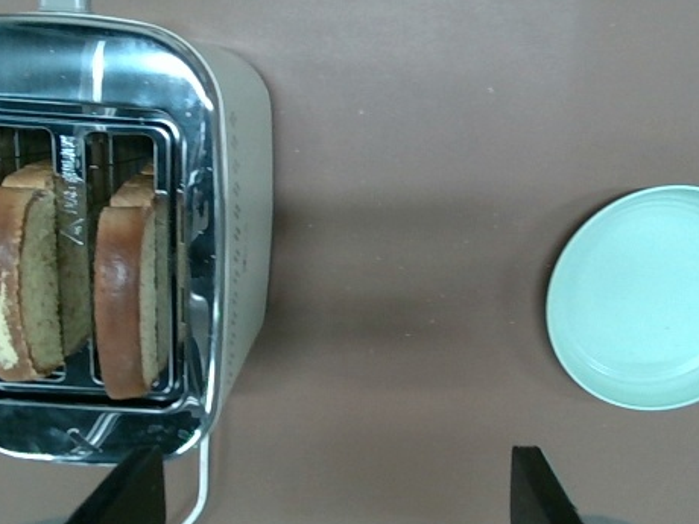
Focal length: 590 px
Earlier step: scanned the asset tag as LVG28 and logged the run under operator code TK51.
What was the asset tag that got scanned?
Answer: LVG28
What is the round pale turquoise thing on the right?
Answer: It's a plate, partly cut off by the edge of the photo.
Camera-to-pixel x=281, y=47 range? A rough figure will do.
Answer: Approx. 459 mm
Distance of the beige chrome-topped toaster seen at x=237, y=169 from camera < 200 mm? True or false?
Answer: False
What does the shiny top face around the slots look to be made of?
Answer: It looks like polished, chrome-like metal.
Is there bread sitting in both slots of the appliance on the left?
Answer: Yes, both slots
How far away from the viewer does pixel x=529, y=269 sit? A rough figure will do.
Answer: Approx. 501 mm
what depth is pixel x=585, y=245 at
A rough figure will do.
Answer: Approx. 485 mm
